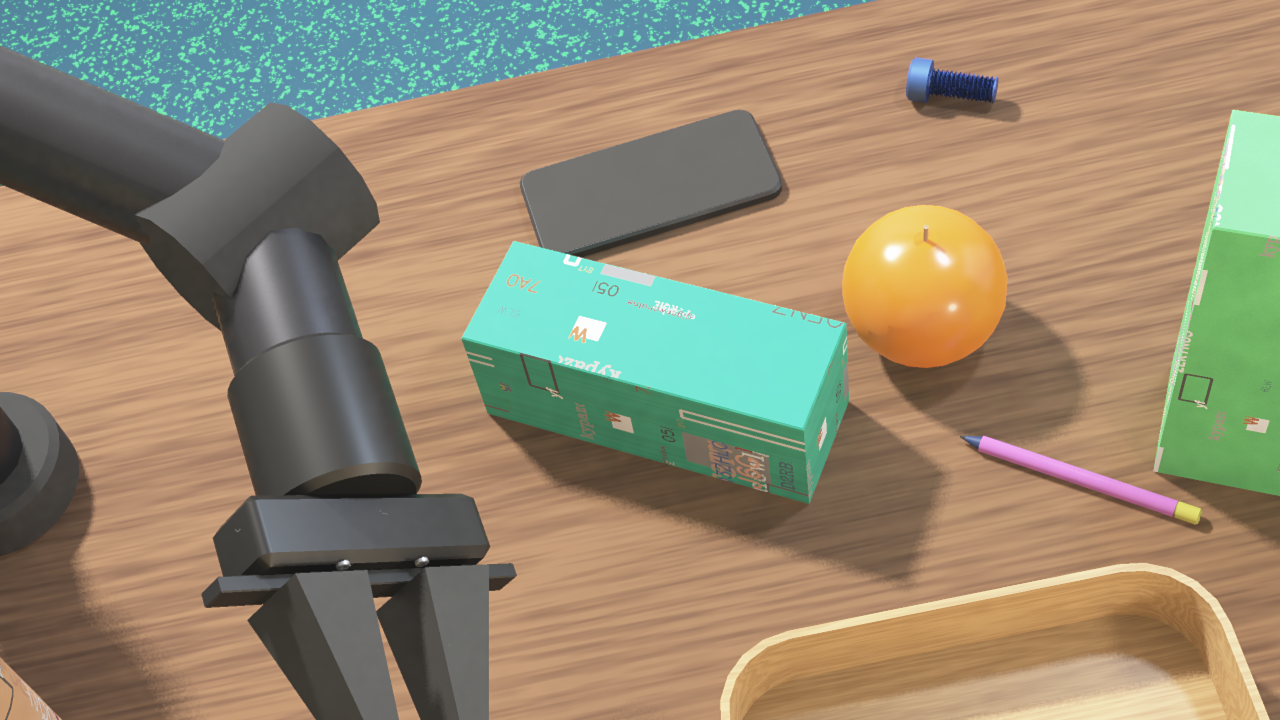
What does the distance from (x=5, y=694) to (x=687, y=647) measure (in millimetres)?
308

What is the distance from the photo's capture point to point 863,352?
911 millimetres

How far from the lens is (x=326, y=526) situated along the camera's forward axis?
60.6cm

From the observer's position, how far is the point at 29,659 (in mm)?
866

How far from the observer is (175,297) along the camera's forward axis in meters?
0.988

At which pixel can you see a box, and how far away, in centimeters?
(661, 369), 83.4 centimeters

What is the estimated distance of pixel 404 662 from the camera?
0.626 meters

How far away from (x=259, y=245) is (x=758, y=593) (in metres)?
0.314

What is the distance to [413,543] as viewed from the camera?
62.7 centimetres

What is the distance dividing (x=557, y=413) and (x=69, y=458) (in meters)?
0.261

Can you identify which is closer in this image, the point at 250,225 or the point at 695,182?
the point at 250,225

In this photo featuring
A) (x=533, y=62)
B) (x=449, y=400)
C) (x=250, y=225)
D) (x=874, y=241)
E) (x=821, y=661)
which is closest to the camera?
(x=250, y=225)

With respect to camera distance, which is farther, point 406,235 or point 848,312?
point 406,235

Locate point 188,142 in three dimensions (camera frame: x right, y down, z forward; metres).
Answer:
(-0.176, -0.085, 0.671)

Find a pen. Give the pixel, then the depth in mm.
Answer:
[1086,478], 844 mm

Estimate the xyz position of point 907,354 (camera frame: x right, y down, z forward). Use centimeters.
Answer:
(13.4, -0.3, 86.4)

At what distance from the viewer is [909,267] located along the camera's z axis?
846 millimetres

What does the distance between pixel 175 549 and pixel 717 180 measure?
35.8 cm

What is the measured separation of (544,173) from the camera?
0.998 m
